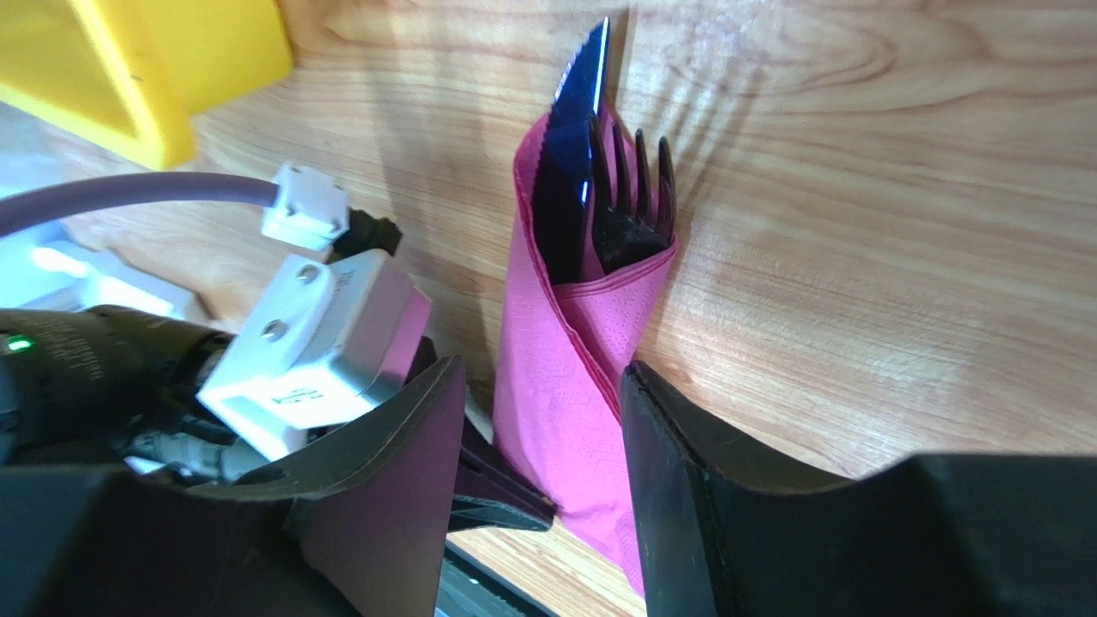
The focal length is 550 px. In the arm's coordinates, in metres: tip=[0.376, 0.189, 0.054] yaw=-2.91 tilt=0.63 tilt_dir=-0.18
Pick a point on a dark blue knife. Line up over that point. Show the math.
Dark blue knife: at (561, 182)
Where the gripper would land: (592, 314)
Error right in the image ≈ -0.015 m
Error up in the image ≈ 0.036 m
Image right, in the arm's axes = (cos(yaw), sin(yaw)) = (cos(-2.91), sin(-2.91)) = (-0.973, -0.230)
Image up, in the arm's axes = (-sin(yaw), cos(yaw)) = (0.230, -0.973)
Move = error right × image right + error up × image up = -0.015 × (-0.973, -0.230) + 0.036 × (0.230, -0.973) = (0.023, -0.032) m
Target = tip + move = (0.376, 0.189) + (0.023, -0.032) = (0.399, 0.157) m
Distance to move = √(0.023² + (-0.032)²) = 0.039 m
Lined up to begin with (within 0.02 m)? 0.039 ≥ 0.02, so no
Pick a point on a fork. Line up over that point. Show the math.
Fork: at (630, 228)
Where the gripper would land: (592, 314)
Error right in the image ≈ 0.006 m
Error up in the image ≈ 0.027 m
Image right, in the arm's axes = (cos(yaw), sin(yaw)) = (cos(-2.91), sin(-2.91)) = (-0.973, -0.230)
Image up, in the arm's axes = (-sin(yaw), cos(yaw)) = (0.230, -0.973)
Move = error right × image right + error up × image up = 0.006 × (-0.973, -0.230) + 0.027 × (0.230, -0.973) = (0.000, -0.028) m
Target = tip + move = (0.376, 0.189) + (0.000, -0.028) = (0.376, 0.161) m
Distance to move = √(0.000² + (-0.028)²) = 0.028 m
Lined up to begin with (within 0.02 m)? 0.028 ≥ 0.02, so no
